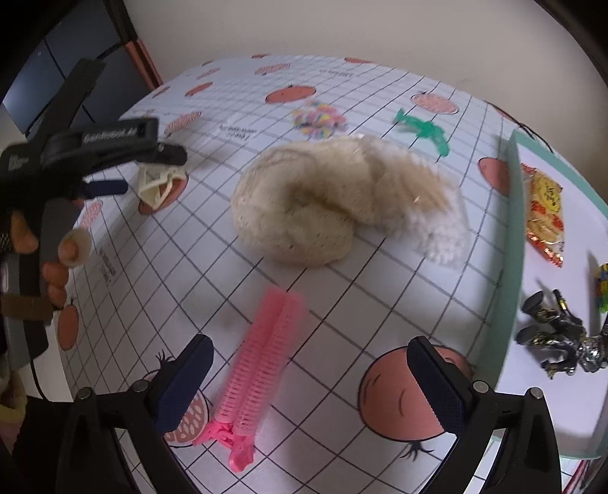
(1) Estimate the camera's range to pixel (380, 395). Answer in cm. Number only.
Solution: 11.2
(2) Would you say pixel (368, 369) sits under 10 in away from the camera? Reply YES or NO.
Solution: YES
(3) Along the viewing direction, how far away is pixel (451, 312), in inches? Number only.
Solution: 4.9
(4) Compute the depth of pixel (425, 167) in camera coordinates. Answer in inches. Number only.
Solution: 5.2
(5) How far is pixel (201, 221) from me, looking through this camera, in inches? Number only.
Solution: 7.1
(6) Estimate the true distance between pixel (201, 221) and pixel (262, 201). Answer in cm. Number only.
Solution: 6.7
